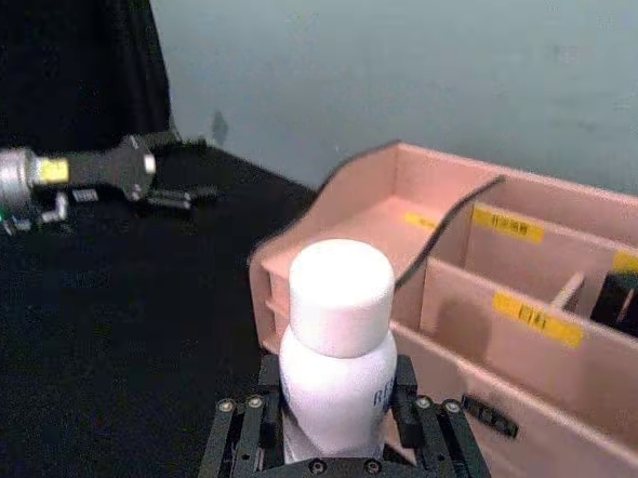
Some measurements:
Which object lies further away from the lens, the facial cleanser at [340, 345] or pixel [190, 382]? pixel [190, 382]
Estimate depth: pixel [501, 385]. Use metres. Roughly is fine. 0.21
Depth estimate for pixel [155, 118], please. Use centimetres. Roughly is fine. 95
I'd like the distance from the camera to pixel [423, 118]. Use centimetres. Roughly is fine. 48
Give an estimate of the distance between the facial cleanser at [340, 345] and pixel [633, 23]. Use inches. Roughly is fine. 14
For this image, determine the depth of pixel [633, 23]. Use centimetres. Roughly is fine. 31
